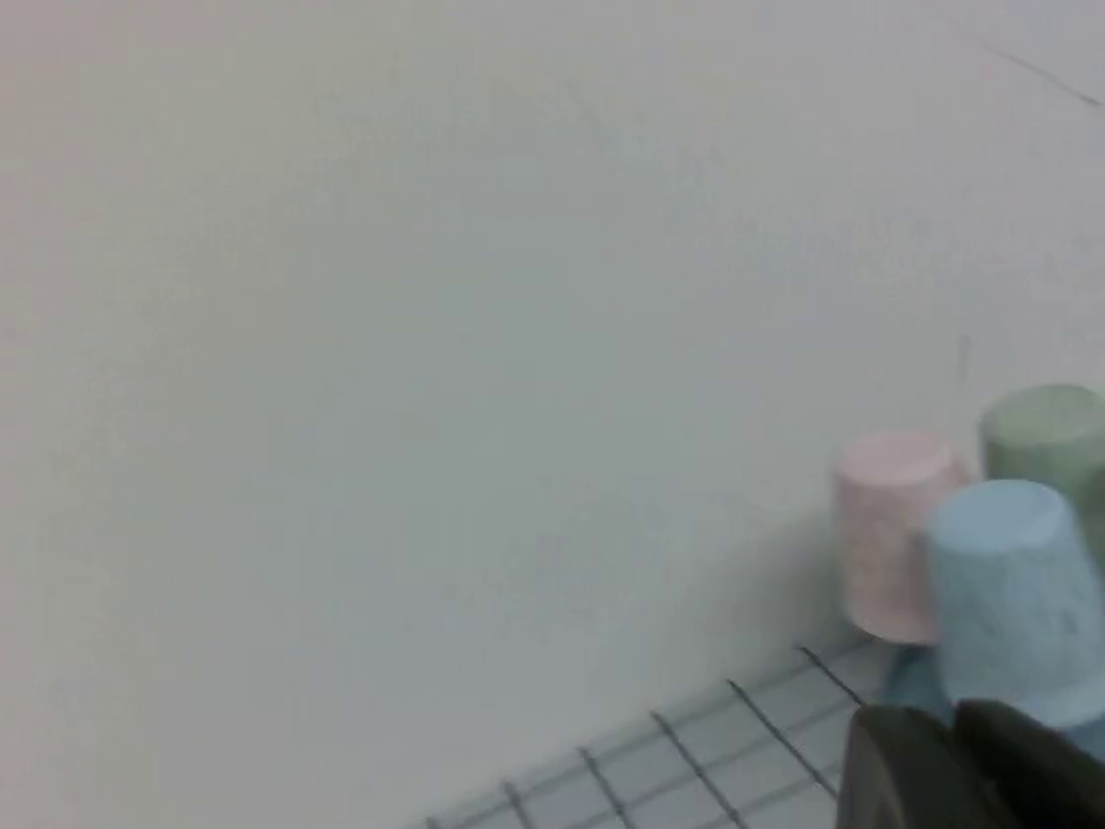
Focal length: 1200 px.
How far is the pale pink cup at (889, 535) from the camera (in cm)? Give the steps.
Real span ≈ 10.4 cm
Edges: (869, 632), (911, 431)
Span in the image = √((911 − 869)² + (632 − 431)²) = 205 px
Depth = focal length × real span ÷ span in the image = 1200 × 10.4 ÷ 205 = 60.9 cm
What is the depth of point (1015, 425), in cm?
58.6
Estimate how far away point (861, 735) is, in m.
0.11
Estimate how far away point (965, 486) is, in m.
0.57
